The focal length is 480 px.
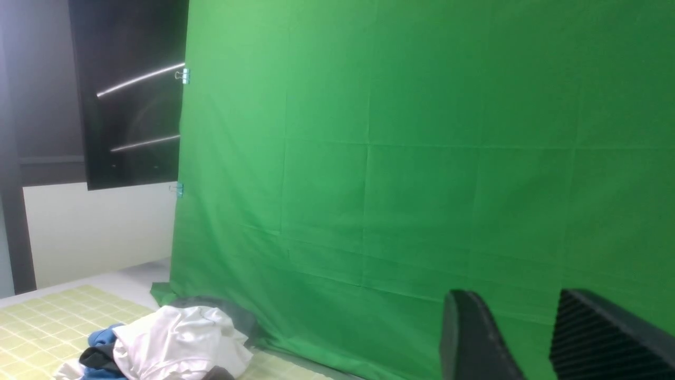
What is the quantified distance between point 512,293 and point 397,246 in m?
0.20

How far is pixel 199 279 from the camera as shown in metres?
1.08

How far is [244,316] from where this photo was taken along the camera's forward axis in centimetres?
93.2

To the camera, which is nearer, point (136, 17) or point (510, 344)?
point (510, 344)

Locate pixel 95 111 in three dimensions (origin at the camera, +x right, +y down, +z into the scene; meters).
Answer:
(-0.549, -0.190, 1.050)

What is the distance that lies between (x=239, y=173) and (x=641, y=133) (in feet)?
2.35

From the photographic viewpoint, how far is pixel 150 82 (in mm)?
1138

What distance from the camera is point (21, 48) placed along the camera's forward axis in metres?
1.54

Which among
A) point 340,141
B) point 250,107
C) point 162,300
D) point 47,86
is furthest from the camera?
point 47,86

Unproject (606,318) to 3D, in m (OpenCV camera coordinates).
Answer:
(0.049, 0.023, 0.092)

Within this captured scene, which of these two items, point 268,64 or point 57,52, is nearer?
point 268,64

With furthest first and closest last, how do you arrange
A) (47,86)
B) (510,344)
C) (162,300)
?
1. (47,86)
2. (162,300)
3. (510,344)

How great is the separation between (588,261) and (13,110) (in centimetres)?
169.9

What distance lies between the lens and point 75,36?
3.281ft

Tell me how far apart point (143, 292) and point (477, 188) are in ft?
2.70

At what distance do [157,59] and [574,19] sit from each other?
0.90 metres

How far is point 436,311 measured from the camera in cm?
80.3

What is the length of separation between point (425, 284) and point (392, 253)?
77 mm

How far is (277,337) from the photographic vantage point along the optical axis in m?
0.95

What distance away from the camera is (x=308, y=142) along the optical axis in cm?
90.3

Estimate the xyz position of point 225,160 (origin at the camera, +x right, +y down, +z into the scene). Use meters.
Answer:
(-0.258, -0.081, 1.016)

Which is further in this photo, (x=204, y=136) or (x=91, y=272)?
(x=91, y=272)

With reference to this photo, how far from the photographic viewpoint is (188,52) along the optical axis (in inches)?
40.81
